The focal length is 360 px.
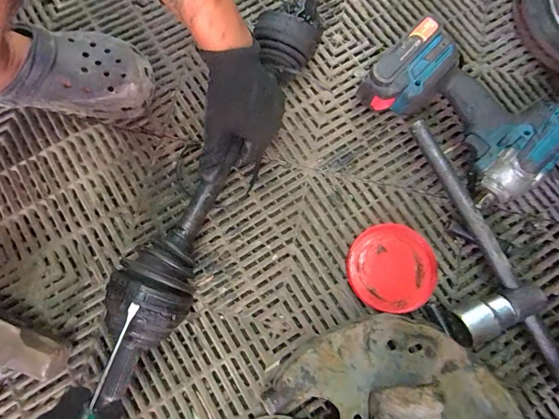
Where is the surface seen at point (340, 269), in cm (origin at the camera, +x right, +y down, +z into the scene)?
(7.3, 7.3, 44.4)

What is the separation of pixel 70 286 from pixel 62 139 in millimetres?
195

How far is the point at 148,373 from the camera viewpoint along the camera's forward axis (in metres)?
0.403

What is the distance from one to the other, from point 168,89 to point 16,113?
0.660 ft

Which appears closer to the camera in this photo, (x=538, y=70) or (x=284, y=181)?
(x=284, y=181)

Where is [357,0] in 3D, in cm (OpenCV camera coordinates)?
(11.3, -30.4, 53.5)

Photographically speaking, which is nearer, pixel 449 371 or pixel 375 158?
pixel 449 371

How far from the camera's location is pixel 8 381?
38.5 cm

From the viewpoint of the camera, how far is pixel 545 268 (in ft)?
1.483

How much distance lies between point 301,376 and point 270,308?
11.5cm

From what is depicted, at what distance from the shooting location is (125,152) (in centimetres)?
46.5

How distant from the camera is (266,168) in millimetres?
471

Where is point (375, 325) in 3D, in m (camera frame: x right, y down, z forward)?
(0.089, 0.108, 0.343)

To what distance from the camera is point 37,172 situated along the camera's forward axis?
0.448 metres

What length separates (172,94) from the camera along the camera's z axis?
0.489 m

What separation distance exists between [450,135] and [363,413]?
0.354m

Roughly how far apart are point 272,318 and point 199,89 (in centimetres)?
31.7

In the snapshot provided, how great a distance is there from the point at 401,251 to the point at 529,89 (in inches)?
11.48

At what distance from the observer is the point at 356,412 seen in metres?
0.324

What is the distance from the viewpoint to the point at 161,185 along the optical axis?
0.458 m

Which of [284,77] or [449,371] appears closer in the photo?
[449,371]

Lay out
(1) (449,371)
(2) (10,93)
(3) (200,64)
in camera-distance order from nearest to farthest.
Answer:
(1) (449,371), (2) (10,93), (3) (200,64)

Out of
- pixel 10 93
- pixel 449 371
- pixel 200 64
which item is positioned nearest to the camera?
pixel 449 371
